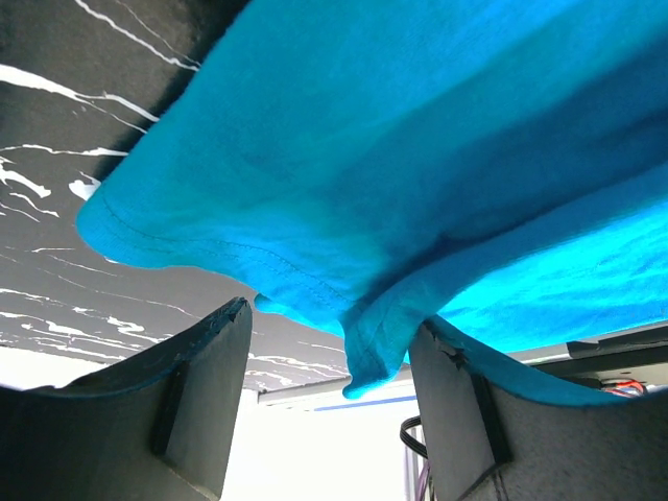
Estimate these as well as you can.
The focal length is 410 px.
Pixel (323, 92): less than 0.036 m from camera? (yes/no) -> no
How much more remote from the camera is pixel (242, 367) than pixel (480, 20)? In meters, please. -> 0.068
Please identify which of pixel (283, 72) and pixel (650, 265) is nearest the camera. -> pixel (283, 72)
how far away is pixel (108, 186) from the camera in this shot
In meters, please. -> 0.101
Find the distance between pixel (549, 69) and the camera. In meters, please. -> 0.074
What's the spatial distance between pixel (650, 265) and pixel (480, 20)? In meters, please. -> 0.120
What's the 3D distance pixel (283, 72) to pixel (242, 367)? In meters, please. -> 0.095
